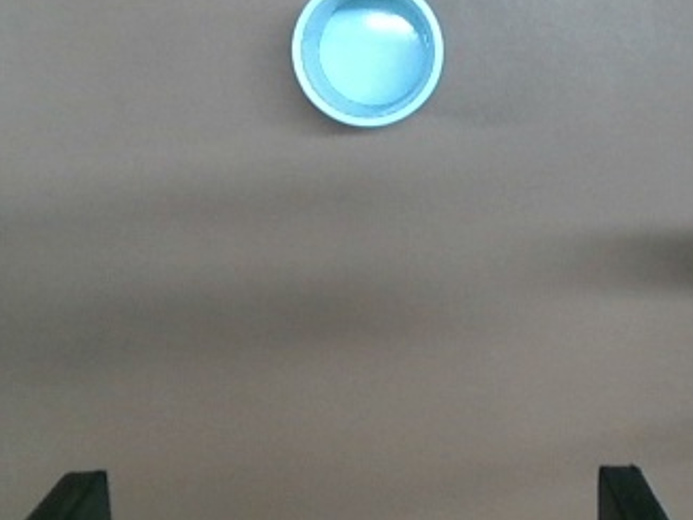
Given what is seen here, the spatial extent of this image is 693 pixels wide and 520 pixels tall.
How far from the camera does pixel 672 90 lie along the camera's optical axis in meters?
0.568

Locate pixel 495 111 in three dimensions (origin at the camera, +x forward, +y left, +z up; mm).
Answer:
(583, -108, 107)

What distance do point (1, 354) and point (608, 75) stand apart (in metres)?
0.499

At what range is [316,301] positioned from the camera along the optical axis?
625mm

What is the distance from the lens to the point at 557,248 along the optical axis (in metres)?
0.600

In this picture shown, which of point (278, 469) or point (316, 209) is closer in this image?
point (316, 209)

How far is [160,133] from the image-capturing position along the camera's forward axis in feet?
1.991

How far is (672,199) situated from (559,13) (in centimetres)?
15.8

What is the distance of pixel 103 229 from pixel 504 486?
0.361 m

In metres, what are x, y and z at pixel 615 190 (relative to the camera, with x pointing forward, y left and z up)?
(0.588, -0.196, 0.050)

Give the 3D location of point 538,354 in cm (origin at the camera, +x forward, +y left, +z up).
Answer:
(61.9, -14.4, -7.1)

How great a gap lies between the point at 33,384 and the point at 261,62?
11.90 inches

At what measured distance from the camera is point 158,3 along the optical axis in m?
0.586

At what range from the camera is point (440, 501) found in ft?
2.139

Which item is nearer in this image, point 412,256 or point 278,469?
point 412,256

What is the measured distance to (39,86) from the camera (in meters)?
0.607

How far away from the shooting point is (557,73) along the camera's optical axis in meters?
0.573

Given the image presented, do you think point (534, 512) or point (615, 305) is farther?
point (534, 512)

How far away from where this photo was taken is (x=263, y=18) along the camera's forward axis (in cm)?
58.2

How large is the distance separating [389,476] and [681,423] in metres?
0.226

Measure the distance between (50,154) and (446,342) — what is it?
324 mm
